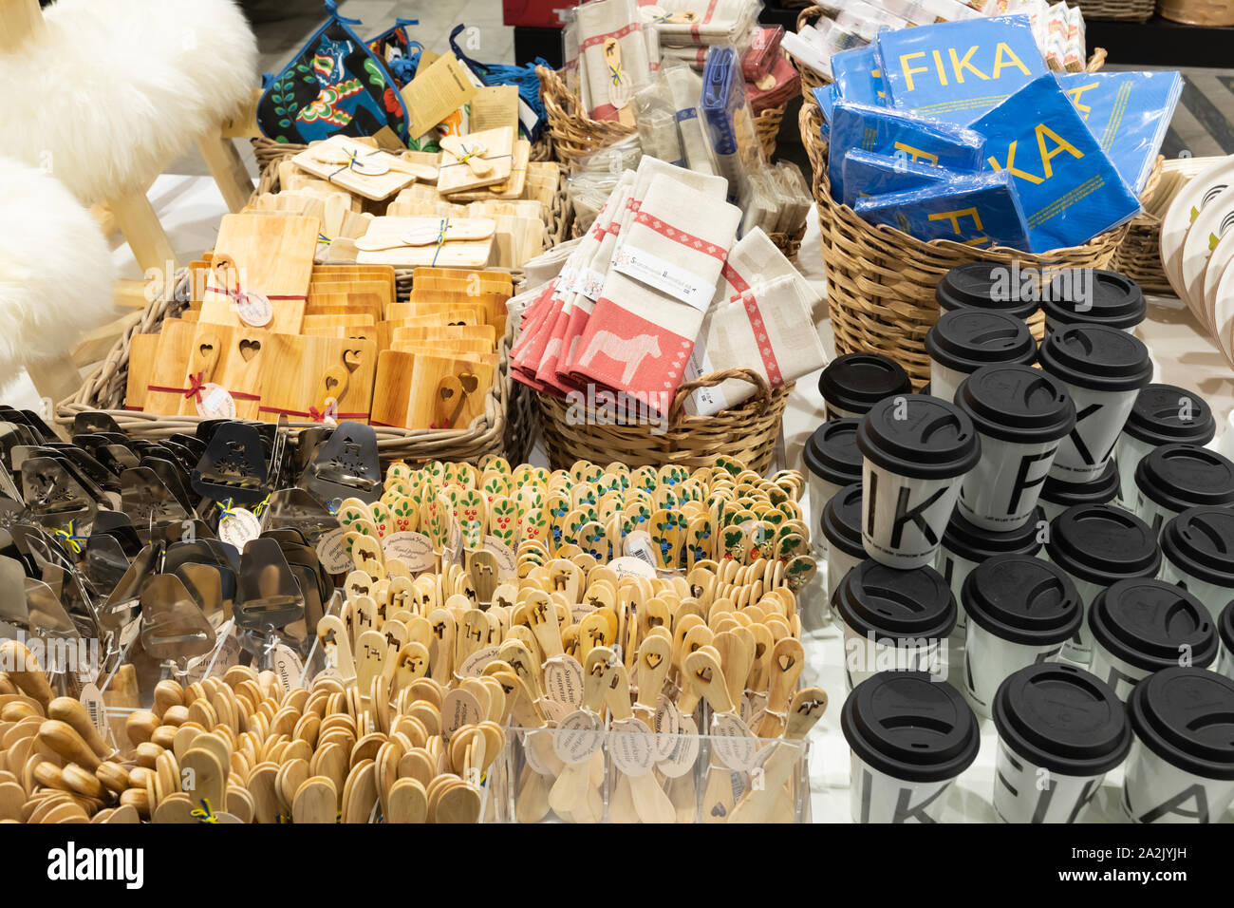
[request] I'd like the real length of the paper price tag at <664, 277>, please. A rough figure will do. Answer in a sentence.
[reply] In real life, the paper price tag at <664, 277> is about 0.1 metres long.
[request] When you look at this photo, can you tell me which of the two, the travel mug at <912, 475> or the plastic wrapped package at <955, 212>, is positioned farther away from the camera that took it? Answer in a sentence.
[reply] Comparing how far the travel mug at <912, 475> and the plastic wrapped package at <955, 212> are from the camera, the farther is the plastic wrapped package.
[request] Farther one, the black rubber lid at <1061, 719> or the paper price tag at <664, 277>? Answer in a sentence.
[reply] Comparing how far the black rubber lid at <1061, 719> and the paper price tag at <664, 277> are from the camera, the farther is the paper price tag.
[request] What's the range from the camera to the wicker basket at <393, 443>? A rough figure will do. Answer in a sentence.
[reply] From the viewpoint of this photo, the wicker basket at <393, 443> is 1.3 metres away.
